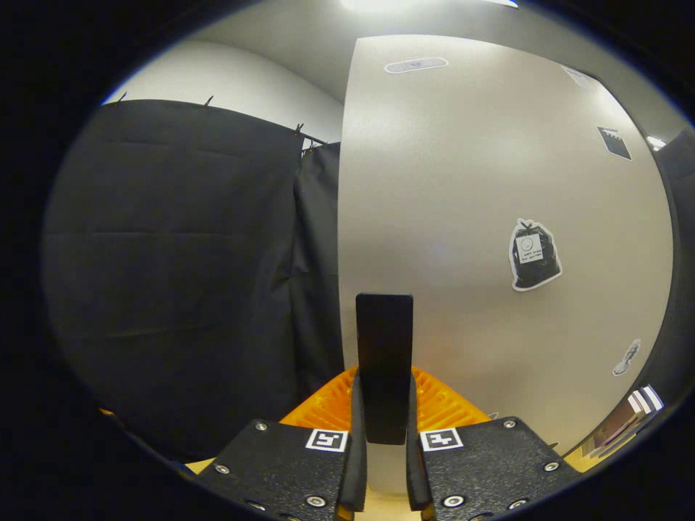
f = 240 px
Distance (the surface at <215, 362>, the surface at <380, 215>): 0.513 m
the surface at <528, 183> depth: 0.110 m
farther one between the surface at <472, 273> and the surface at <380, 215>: the surface at <380, 215>
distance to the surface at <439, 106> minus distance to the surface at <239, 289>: -0.354 m
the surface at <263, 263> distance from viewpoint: 0.519 m
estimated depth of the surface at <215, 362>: 0.417 m
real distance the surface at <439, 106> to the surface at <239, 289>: 0.513 m
